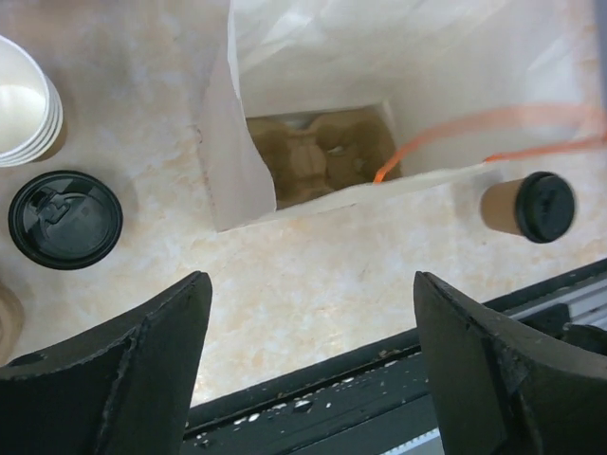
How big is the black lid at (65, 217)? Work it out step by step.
Physical size ≈ 9.2 cm
Endpoints: (65, 171), (65, 269)
Apparent size = 269 − 171 = 98 px
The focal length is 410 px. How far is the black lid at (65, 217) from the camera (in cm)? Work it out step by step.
Depth = focal length × physical size ÷ apparent size = 410 × 9.2 ÷ 98 = 38.5 cm
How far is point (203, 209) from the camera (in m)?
0.453
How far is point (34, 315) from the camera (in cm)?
40.2
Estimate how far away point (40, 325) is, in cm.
40.4
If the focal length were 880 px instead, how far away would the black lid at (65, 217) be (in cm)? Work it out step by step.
Depth = focal length × physical size ÷ apparent size = 880 × 9.2 ÷ 98 = 82.6 cm
